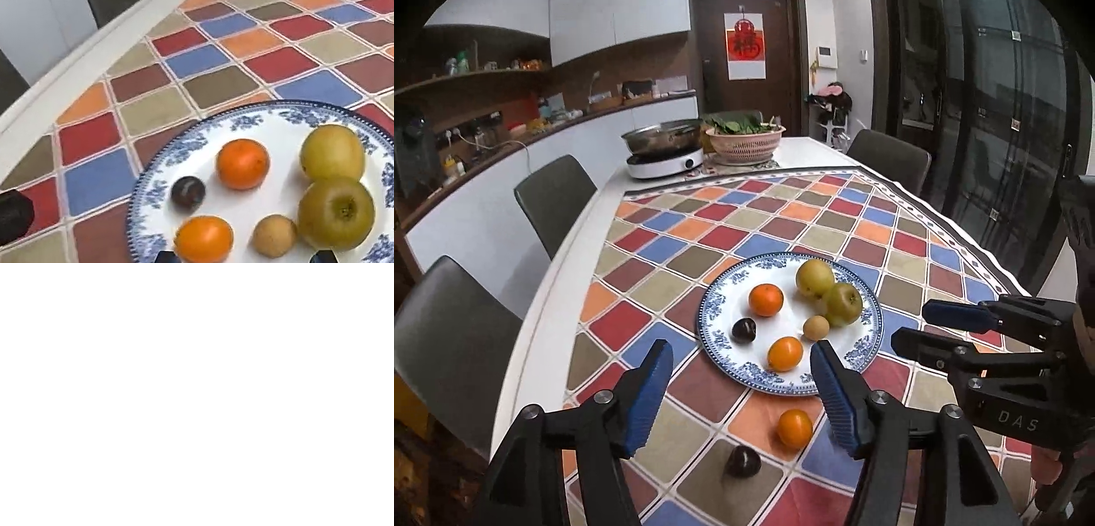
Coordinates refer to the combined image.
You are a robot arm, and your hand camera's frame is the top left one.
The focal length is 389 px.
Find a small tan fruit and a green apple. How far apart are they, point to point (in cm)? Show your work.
Small tan fruit: pixel (274, 235), depth ≈ 23.6 cm
Green apple: pixel (335, 213), depth ≈ 22.0 cm
Difference in the image plane ≈ 3.8 cm
Depth difference = 23.6 − 22.0 = 1.6 cm
Total distance = √(difference in the image plane² + depth difference²) = √(3.8² + 1.6²) = 4.1 cm
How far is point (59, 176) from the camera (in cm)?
34.4
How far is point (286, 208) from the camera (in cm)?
27.6
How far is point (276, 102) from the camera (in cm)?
35.4
